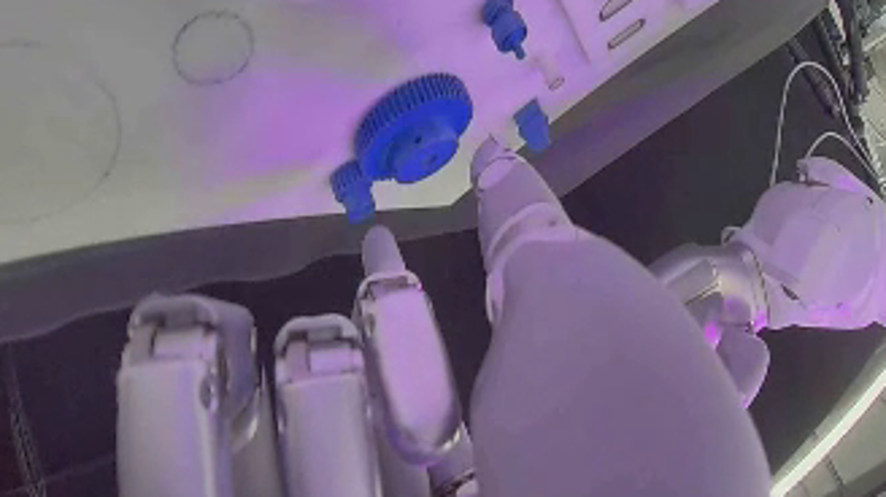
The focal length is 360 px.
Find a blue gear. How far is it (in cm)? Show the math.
Location: (411, 131)
Endpoints: (368, 176), (461, 82)
Size in pixels = √((461 - 368)² + (176 - 82)²) = 132 px
Actual size ≈ 5.7 cm
Distance = focal length × actual size / size in pixels = 360 × 5.7 / 132 = 15.5 cm
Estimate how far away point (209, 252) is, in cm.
16.4
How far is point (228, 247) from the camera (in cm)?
17.3
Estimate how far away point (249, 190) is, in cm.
14.1
